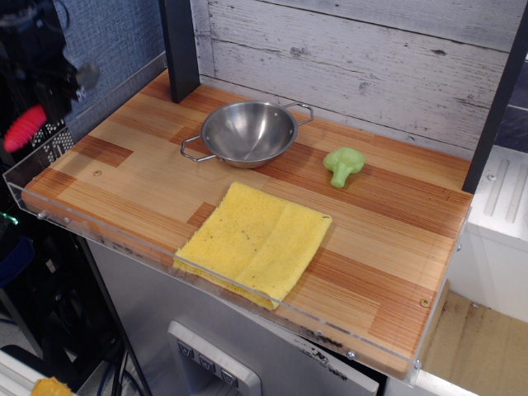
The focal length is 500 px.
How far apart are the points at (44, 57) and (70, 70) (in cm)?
3.2
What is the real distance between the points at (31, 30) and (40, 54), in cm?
2.3
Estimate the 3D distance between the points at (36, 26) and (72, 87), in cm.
5.6
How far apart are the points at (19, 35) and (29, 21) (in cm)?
1.5
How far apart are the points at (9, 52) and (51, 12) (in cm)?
5.0
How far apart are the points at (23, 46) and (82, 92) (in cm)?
5.9
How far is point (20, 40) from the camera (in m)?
0.414
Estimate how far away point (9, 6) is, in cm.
39.7
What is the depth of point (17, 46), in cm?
42.1
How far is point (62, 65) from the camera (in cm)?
43.7
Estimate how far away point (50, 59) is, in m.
0.442
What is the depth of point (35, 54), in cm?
43.2
